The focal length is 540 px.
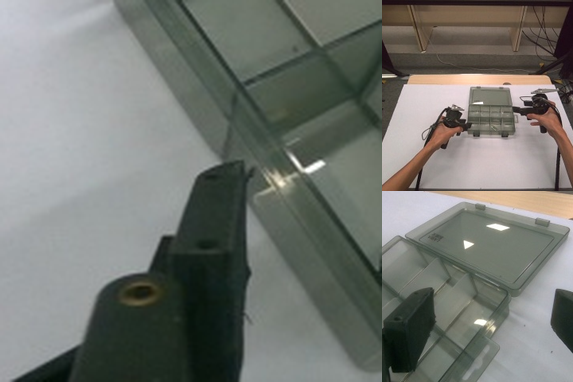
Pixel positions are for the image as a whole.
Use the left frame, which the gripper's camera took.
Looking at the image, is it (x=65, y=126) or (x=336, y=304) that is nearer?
(x=336, y=304)

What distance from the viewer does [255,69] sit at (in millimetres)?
155

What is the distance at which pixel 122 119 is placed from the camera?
148 millimetres

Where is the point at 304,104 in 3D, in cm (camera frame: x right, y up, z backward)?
(2.9, 2.2, -13.2)

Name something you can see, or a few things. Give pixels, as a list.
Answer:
- side wall (296, 242)

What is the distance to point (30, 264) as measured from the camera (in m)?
0.132

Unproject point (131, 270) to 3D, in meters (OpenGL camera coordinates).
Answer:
(-0.013, -0.019, -0.132)

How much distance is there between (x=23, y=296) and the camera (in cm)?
12.9

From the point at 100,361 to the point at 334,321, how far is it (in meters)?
0.079

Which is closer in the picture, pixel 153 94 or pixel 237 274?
pixel 237 274

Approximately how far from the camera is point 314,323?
0.128 meters

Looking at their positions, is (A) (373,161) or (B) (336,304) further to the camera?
(A) (373,161)

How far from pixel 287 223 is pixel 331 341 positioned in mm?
31

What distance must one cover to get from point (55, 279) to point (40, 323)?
10 millimetres

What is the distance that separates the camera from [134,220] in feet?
0.450

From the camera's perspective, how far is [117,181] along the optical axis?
5.55 inches

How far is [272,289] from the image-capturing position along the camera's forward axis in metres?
0.131

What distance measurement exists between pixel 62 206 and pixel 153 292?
7.3 cm
